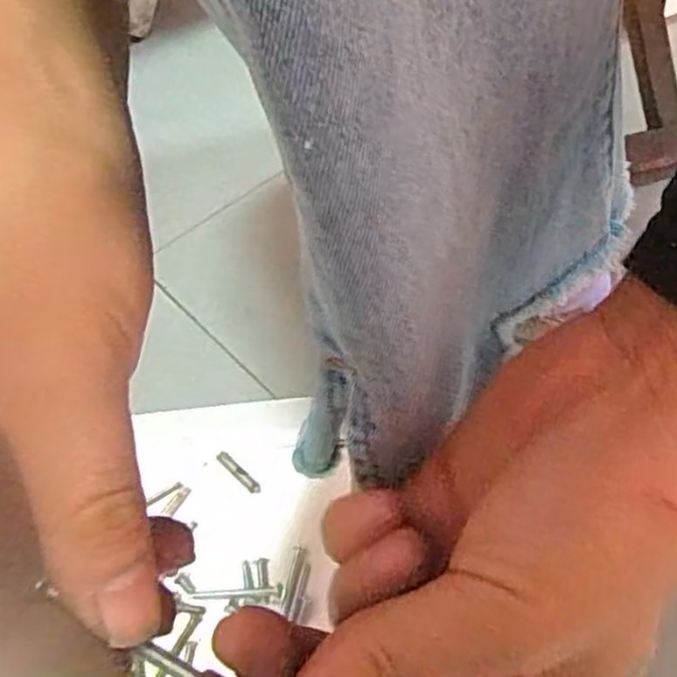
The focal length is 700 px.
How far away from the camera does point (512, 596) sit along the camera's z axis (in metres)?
0.137

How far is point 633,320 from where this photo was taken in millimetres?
144

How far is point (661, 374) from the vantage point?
13.4 centimetres

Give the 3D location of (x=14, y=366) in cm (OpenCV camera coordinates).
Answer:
(-5.8, 0.4, 14.2)

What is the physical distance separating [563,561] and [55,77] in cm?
14.9

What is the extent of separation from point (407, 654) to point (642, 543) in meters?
0.050

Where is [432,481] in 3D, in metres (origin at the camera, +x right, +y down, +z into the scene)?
(0.025, 0.034, 0.181)

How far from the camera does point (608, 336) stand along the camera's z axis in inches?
5.77

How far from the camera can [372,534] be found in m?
0.171

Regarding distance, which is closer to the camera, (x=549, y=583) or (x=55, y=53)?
(x=549, y=583)

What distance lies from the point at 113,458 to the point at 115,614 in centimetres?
2.8

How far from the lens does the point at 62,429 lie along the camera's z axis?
14.5 centimetres

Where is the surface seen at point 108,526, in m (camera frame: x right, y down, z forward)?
(-0.042, 0.034, 0.147)

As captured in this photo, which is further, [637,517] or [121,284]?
[121,284]

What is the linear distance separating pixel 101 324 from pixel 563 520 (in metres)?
0.099

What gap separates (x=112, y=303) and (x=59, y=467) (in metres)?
0.032

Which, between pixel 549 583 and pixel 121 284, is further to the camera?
pixel 121 284

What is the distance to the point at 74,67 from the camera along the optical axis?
16.5 cm

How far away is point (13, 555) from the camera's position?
0.144 meters

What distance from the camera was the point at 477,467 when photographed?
0.169 metres

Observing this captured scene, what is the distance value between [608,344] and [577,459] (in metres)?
0.026
